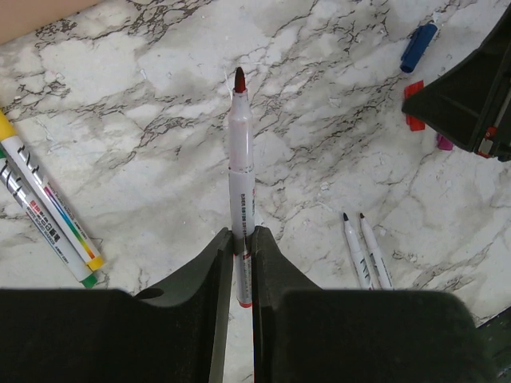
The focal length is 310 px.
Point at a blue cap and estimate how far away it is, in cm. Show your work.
Pixel: (423, 35)
Edge pixels: (402, 70), (430, 23)
Apparent size = √((430 − 402)² + (70 − 23)²) = 55 px
Actual size ≈ 4.3 cm
Distance from the camera = focal length × actual size ÷ apparent size = 310 × 4.3 ÷ 55 = 24.2 cm
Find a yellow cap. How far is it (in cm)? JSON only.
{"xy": [8, 131], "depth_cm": 19.2}
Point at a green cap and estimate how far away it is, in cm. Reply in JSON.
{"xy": [89, 281], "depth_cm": 21.5}
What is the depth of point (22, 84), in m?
0.20
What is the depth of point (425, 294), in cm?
3.4
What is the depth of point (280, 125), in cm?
24.5
